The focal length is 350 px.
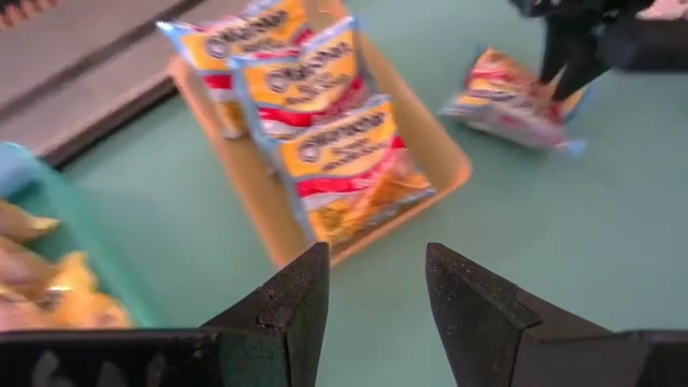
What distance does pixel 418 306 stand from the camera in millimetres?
322

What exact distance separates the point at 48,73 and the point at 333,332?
1.784m

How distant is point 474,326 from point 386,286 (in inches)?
10.27

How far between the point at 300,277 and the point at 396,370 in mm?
266

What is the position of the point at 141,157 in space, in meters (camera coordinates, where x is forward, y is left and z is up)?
(0.369, 0.219, 0.042)

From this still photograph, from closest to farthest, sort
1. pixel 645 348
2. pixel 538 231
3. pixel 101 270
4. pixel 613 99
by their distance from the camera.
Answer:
pixel 645 348 → pixel 101 270 → pixel 538 231 → pixel 613 99

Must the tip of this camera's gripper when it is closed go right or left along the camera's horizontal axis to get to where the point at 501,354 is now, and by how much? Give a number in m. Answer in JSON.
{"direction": "right", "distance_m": 0.018}

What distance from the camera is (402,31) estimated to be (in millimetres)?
436

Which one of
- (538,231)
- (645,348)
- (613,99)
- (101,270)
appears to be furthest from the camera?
(613,99)

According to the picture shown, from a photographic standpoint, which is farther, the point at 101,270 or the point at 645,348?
the point at 101,270

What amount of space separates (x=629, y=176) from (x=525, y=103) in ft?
0.486

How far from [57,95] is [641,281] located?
6.174ft

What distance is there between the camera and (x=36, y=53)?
4.823 feet

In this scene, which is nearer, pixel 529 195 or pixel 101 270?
pixel 101 270

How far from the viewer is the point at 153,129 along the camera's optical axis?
0.380 m

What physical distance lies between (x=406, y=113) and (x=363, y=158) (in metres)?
0.066

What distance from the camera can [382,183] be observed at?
0.321 metres

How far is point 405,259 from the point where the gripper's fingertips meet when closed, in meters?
0.236

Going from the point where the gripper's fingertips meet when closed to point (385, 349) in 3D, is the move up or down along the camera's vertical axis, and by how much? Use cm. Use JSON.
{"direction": "down", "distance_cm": 11.7}

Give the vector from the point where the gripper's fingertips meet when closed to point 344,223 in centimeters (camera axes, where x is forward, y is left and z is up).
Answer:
(20.8, 1.2, -0.5)

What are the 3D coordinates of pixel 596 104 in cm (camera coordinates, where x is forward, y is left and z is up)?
(40.5, -29.3, 10.9)

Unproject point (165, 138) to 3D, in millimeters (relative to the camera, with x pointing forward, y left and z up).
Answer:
(377, 198, 64)

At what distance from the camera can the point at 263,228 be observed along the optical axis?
34.1 centimetres

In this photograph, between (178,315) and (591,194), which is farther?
(591,194)

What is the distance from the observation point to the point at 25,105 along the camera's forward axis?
1382mm

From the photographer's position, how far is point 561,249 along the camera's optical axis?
34.5cm

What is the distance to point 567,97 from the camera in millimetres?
350
